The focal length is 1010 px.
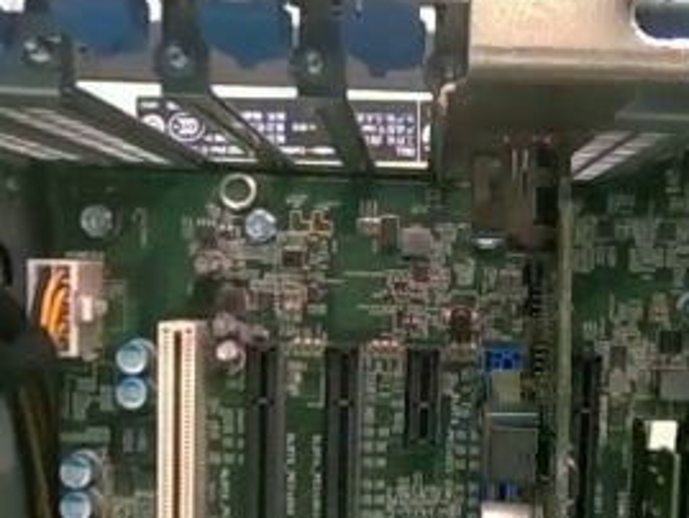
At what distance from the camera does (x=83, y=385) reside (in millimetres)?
267

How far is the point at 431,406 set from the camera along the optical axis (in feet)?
0.847

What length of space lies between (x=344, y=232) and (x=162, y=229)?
46mm

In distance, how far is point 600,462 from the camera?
0.255 metres

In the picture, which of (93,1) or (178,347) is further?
(178,347)

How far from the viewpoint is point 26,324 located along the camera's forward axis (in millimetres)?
234

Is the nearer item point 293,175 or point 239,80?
point 239,80

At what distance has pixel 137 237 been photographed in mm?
267

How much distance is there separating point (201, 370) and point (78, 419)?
3.6cm

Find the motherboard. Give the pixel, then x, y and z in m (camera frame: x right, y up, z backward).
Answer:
(400,270), at (0.015, -0.003, -0.263)

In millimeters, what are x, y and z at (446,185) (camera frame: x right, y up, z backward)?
(27, 18, -262)

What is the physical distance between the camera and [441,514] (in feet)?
0.849

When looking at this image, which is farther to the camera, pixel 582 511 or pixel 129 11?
pixel 582 511

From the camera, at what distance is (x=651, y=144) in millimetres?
178

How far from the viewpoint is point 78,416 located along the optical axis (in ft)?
0.874

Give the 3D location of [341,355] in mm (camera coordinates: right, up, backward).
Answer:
(0, -25, -262)

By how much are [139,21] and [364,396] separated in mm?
136

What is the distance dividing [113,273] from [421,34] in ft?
0.478
